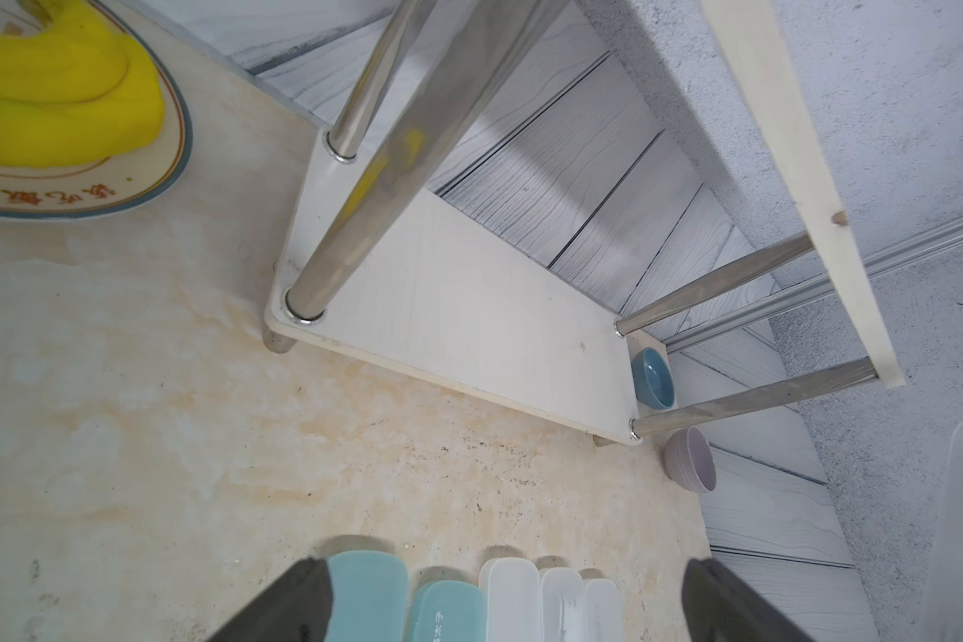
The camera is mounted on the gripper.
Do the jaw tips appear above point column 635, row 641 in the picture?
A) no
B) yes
B)
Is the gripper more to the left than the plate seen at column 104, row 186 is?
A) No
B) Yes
A)
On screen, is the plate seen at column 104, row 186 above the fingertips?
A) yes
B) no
A)
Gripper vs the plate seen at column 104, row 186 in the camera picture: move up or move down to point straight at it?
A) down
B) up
B)
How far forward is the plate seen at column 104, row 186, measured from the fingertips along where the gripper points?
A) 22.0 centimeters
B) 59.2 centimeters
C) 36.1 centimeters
A)
